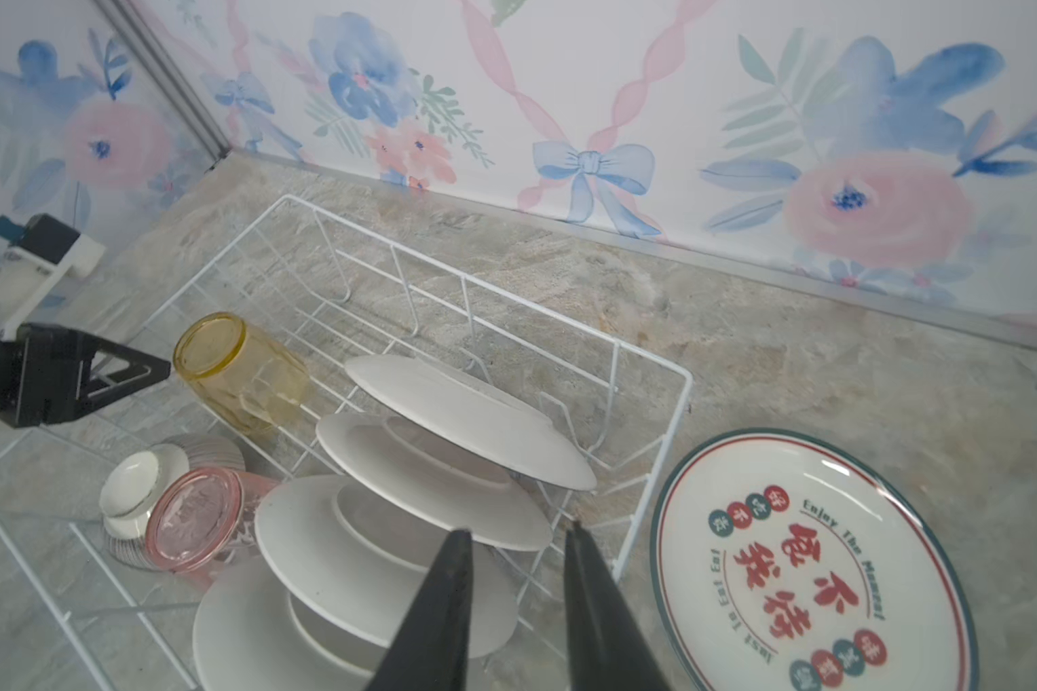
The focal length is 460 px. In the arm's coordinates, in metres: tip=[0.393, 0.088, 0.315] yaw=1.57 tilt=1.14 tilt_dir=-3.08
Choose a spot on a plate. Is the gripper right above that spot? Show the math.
Plate: pixel (805, 577)
Where the gripper would land: (570, 647)
Gap right in the image ≈ 0.176 m
Gap up in the image ≈ 0.035 m
Image right, in the arm's axes = (cos(yaw), sin(yaw)) = (cos(1.57), sin(1.57)) = (0.001, 1.000)
Image up, in the arm's axes = (-sin(yaw), cos(yaw)) = (-1.000, 0.001)
Move = gap right * image right + gap up * image up = 0.176 * (0.001, 1.000) + 0.035 * (-1.000, 0.001) = (-0.035, 0.176) m
Goal = tip + move = (0.393, 0.088) + (-0.035, 0.176) = (0.358, 0.264) m
Distance to move = sqrt((-0.035)^2 + 0.176^2) = 0.179 m
Lined up (within 0.02 m)? 0.179 >= 0.02, so no
